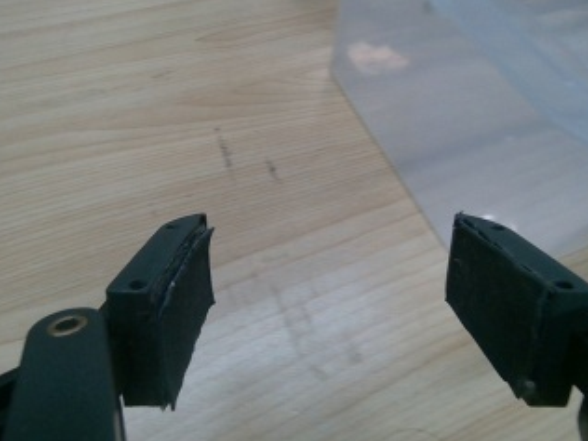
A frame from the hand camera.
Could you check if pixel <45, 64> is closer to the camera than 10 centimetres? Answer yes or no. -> No.
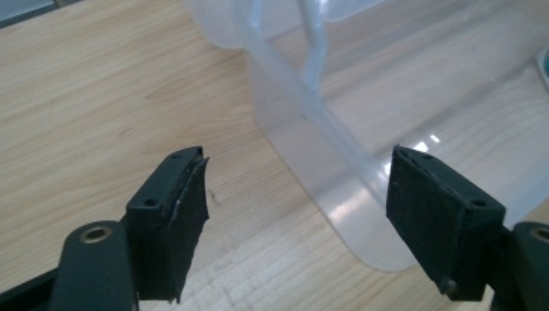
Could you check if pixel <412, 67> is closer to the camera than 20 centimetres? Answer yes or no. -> No.
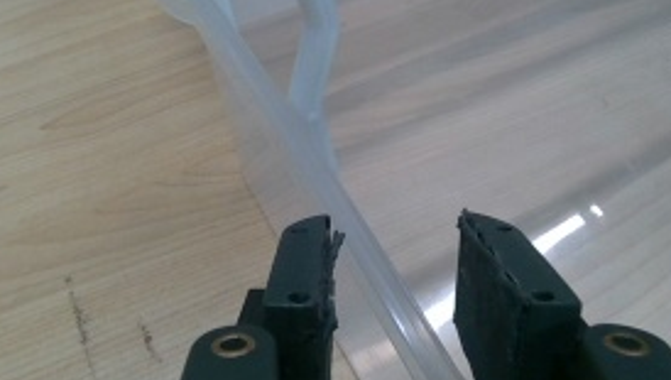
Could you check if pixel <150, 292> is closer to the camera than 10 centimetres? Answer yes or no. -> No.
